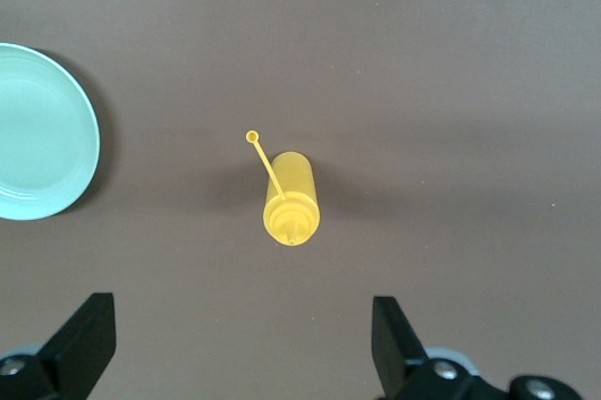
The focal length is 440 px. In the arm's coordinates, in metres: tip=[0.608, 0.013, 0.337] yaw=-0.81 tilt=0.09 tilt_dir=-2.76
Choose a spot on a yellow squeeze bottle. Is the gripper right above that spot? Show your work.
Yellow squeeze bottle: pixel (291, 216)
Going straight down, the gripper lands at: (273, 138)
Gap right in the image: about 0.019 m
Gap up in the image: about -0.037 m
Image right, in the arm's axes = (cos(yaw), sin(yaw)) = (cos(-0.81), sin(-0.81)) = (0.689, -0.724)
Image up, in the arm's axes = (-sin(yaw), cos(yaw)) = (0.724, 0.689)
Move = gap right * image right + gap up * image up = 0.019 * (0.689, -0.724) + (-0.037) * (0.724, 0.689) = (-0.014, -0.039) m
New position = tip + move = (0.608, 0.013) + (-0.014, -0.039) = (0.594, -0.026) m
Length of the move = sqrt((-0.014)^2 + (-0.039)^2) = 0.041 m
Lined up (within 0.02 m)? 0.041 >= 0.02, so no
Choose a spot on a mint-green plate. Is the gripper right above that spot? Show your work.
Mint-green plate: pixel (9, 132)
Going straight down, the gripper lands at: (273, 138)
Gap right in the image: about -0.301 m
Gap up in the image: about 0.010 m
Image right, in the arm's axes = (cos(yaw), sin(yaw)) = (cos(-0.81), sin(-0.81)) = (0.689, -0.724)
Image up, in the arm's axes = (-sin(yaw), cos(yaw)) = (0.724, 0.689)
Move = gap right * image right + gap up * image up = -0.301 * (0.689, -0.724) + 0.010 * (0.724, 0.689) = (-0.200, 0.225) m
New position = tip + move = (0.608, 0.013) + (-0.200, 0.225) = (0.408, 0.238) m
Length of the move = sqrt((-0.200)^2 + 0.225^2) = 0.301 m
Lined up (within 0.02 m)? 0.301 >= 0.02, so no
